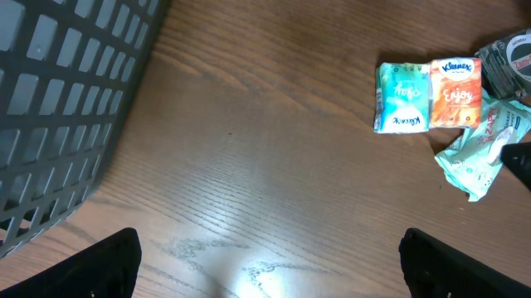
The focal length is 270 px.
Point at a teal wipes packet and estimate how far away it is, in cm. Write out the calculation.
Location: (402, 79)
Edges: (402, 64), (402, 132)
Apparent size = 132 - 64 = 68 px
Real size ~ 7.3 cm
Depth = focal length * real size / apparent size = 270 * 7.3 / 68 = 29.0 cm
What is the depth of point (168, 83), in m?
0.323
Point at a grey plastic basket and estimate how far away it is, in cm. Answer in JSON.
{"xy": [76, 42], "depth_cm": 18.3}
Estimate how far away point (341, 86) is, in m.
0.316
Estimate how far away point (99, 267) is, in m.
0.074
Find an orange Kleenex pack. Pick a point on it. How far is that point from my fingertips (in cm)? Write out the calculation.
Where the fingertips would meet: pixel (265, 244), depth ~ 9.5 cm
Orange Kleenex pack: pixel (454, 71), depth ~ 28.0 cm
Ahead = object depth - fingertip depth = 28.0 - 9.5 = 18.5 cm
Right of the fingertips ~ 19.7 cm
Down from the fingertips ~ -11.6 cm
Total distance = sqrt(ahead**2 + right**2 + down**2) = sqrt(18.5**2 + 19.7**2 + (-11.6)**2) = 29.4 cm
